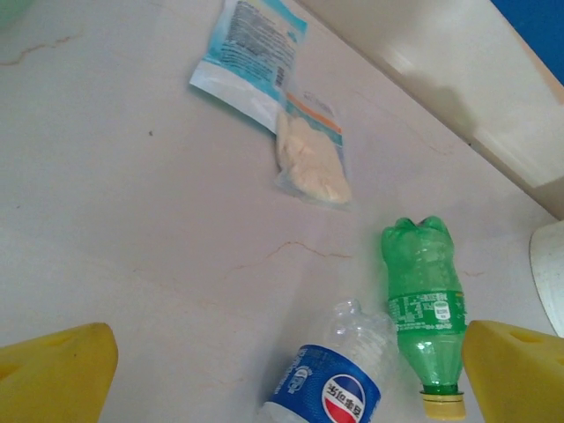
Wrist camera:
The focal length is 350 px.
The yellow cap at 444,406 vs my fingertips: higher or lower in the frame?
lower
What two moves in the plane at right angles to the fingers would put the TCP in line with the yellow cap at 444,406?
right: 120mm / down: 173mm
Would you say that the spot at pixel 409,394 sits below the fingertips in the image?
yes
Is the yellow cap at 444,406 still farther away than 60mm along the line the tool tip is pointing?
yes
